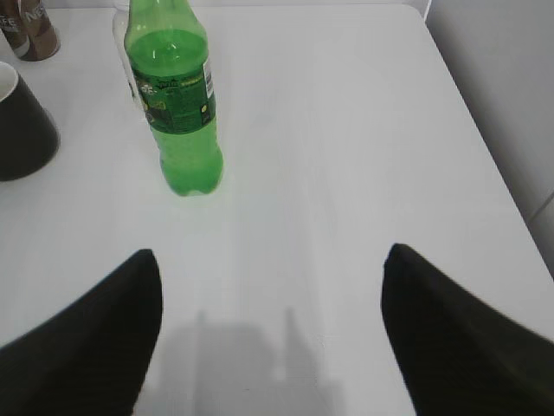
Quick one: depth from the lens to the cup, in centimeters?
approx. 39.9 centimetres
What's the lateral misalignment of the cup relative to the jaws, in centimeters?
22.3 centimetres left
